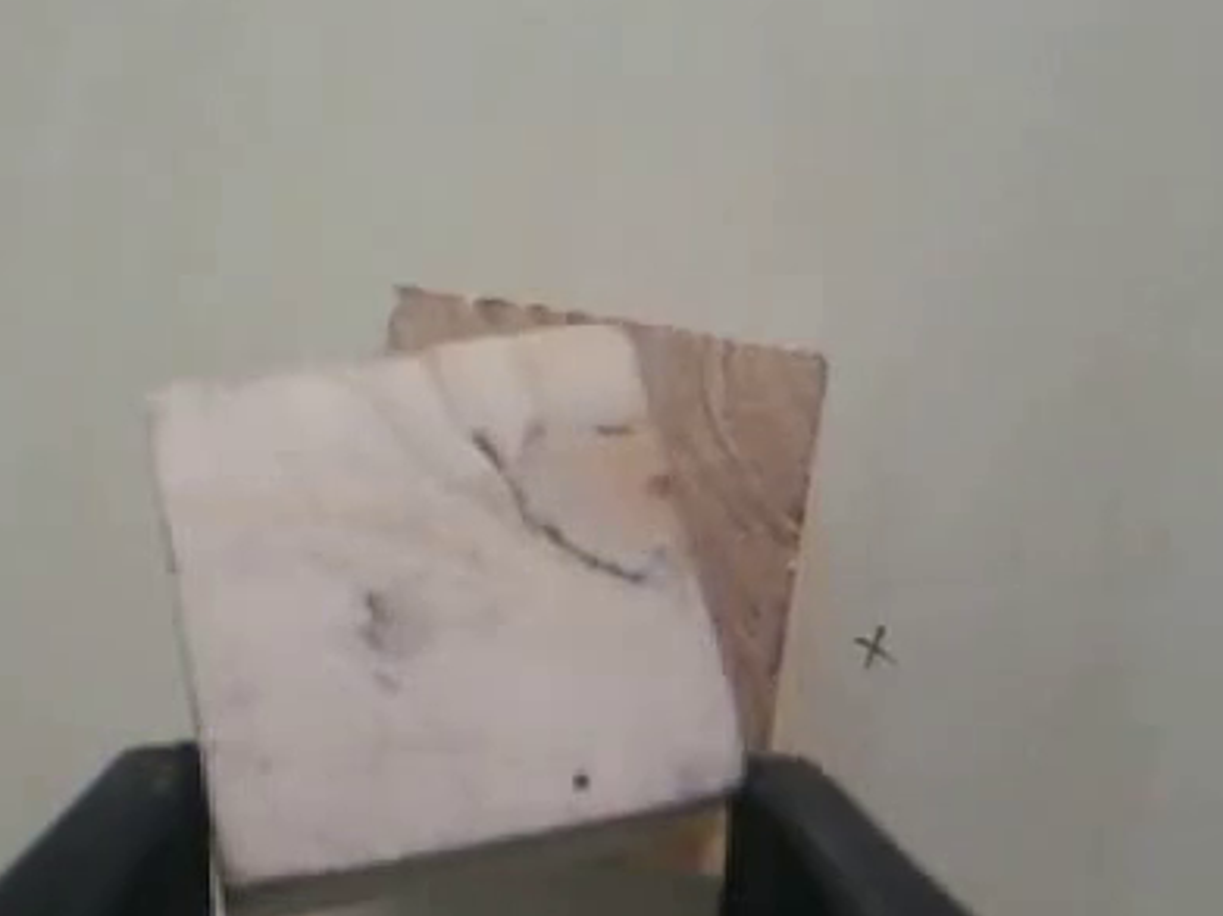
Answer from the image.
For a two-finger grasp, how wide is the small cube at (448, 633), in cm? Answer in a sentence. The small cube at (448, 633) measures 3.9 centimetres across.
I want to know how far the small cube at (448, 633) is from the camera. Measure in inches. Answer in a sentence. The small cube at (448, 633) lies at roughly 4.6 inches from the camera.
